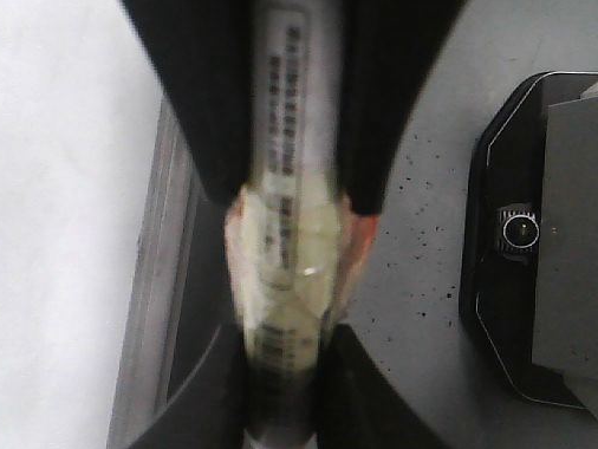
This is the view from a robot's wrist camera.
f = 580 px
**Please report the distance between the lens and the spot at (457, 313). I need it in mm.**
Around 1045 millimetres.

**Which is the more distant of the spot at (128, 321) and the spot at (161, 12)?**
I'd go with the spot at (128, 321).

**how far the spot at (253, 267) from the spot at (161, 12)
I need it in mm.**
45 millimetres

